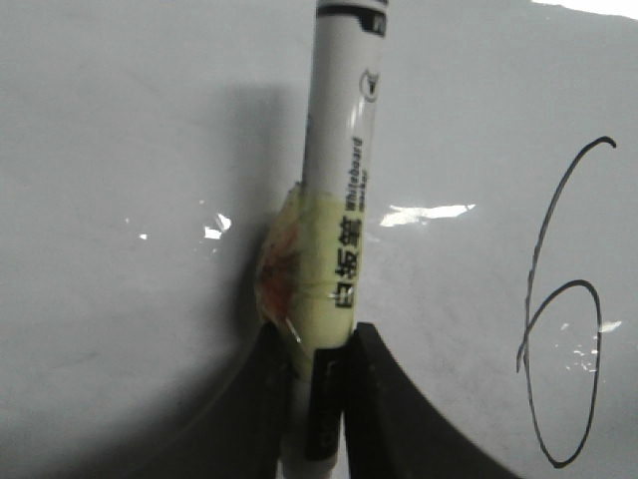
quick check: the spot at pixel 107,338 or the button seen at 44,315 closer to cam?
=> Not in frame
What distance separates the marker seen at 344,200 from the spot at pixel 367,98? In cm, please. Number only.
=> 1.9
